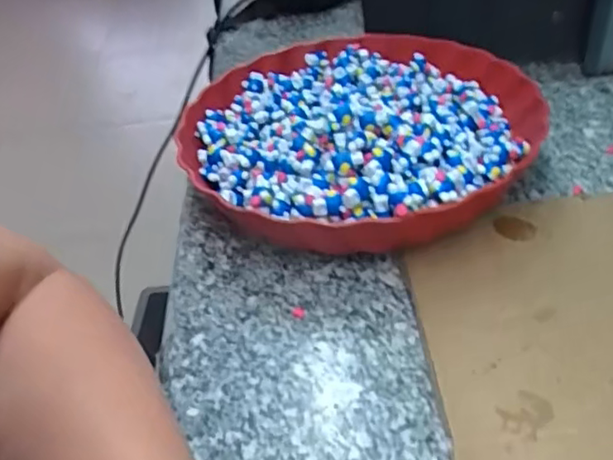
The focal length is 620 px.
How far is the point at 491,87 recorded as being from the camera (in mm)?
475

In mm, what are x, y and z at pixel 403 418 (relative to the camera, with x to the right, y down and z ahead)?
(47, 91, 295)

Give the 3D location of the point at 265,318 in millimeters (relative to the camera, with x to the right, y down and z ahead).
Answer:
(-23, 51, 354)

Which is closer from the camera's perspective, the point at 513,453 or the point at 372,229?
the point at 513,453

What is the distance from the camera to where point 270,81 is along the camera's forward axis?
50.4cm

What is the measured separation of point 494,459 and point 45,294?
0.214 m

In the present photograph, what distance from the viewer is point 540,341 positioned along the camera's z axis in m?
0.319

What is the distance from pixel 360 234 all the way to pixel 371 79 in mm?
186

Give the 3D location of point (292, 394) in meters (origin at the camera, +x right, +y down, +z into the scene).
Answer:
(-0.007, 0.083, 0.312)

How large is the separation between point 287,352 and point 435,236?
0.113 meters

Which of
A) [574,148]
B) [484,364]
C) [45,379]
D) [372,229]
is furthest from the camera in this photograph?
[574,148]

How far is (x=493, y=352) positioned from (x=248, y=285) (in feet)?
0.486

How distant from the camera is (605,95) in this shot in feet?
1.644

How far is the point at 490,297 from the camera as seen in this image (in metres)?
0.342

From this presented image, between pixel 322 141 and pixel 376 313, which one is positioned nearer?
pixel 376 313

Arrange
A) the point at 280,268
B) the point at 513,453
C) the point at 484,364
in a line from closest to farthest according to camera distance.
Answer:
the point at 513,453 < the point at 484,364 < the point at 280,268

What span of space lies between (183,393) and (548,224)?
24.2cm

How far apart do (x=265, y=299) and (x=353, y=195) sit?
0.270 feet

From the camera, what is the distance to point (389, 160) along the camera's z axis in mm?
357

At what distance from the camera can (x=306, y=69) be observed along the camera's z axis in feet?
1.656

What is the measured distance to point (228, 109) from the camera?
0.484m

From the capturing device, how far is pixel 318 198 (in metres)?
0.350
